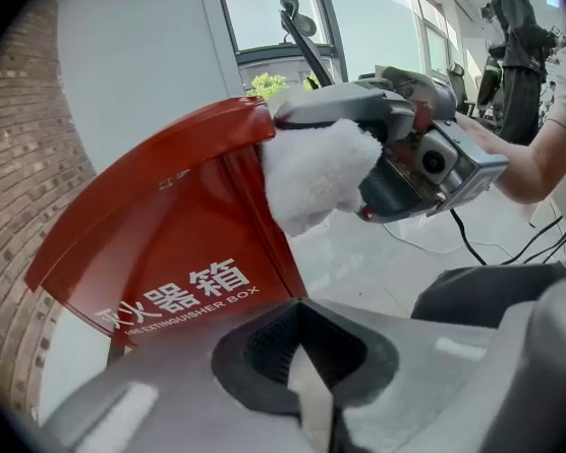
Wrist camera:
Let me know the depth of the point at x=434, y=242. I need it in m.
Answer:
0.476 m
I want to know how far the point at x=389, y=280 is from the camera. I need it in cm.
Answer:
44.4 cm
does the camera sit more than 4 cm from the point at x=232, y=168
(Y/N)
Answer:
Y
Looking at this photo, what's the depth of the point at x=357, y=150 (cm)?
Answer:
7.0 cm
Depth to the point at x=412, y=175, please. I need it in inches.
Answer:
3.9 in
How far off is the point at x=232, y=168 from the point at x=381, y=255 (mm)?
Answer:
625 mm
